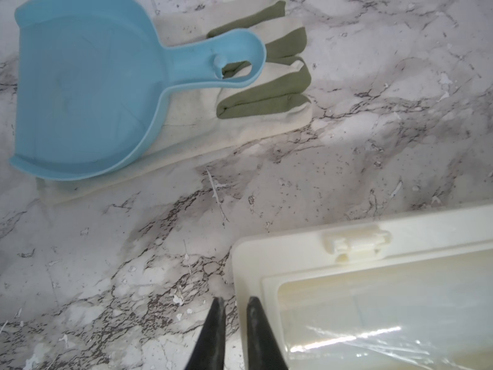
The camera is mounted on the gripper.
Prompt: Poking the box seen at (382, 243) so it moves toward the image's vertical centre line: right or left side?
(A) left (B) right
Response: B

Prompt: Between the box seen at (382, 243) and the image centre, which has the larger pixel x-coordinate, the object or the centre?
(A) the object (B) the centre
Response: A

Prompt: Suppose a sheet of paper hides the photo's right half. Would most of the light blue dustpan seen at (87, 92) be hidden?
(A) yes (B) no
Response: B

